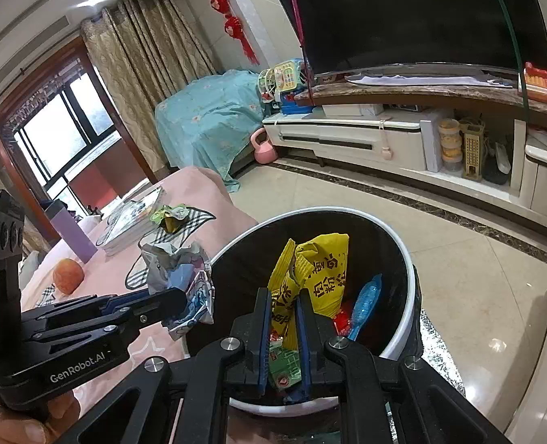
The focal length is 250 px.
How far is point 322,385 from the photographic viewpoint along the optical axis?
0.198ft

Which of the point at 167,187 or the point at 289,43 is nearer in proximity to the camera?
the point at 167,187

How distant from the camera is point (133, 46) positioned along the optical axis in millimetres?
1732

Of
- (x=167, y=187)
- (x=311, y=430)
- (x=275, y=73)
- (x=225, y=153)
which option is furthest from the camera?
(x=225, y=153)

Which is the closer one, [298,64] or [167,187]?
[167,187]

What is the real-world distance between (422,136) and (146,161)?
2420 millimetres

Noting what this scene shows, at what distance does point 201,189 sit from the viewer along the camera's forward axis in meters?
0.58

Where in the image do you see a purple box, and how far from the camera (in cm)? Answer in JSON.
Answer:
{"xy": [69, 232], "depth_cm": 50.8}

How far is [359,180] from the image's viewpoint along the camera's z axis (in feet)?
3.88

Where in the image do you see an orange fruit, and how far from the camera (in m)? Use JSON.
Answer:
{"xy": [67, 275], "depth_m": 0.446}

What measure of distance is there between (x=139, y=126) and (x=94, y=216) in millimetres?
984

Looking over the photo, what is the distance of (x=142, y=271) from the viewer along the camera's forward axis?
37.1 centimetres

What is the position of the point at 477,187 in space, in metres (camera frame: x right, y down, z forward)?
(0.724, -0.132, 0.665)

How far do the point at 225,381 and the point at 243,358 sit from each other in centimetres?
1.2

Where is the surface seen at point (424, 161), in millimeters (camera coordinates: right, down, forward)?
(590, -243, 831)

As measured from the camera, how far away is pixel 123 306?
12.9cm

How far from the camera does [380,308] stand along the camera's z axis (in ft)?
0.71

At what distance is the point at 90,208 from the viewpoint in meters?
3.15

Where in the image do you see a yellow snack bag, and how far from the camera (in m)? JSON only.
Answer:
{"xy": [316, 273], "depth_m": 0.124}

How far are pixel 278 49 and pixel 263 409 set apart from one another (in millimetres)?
1988
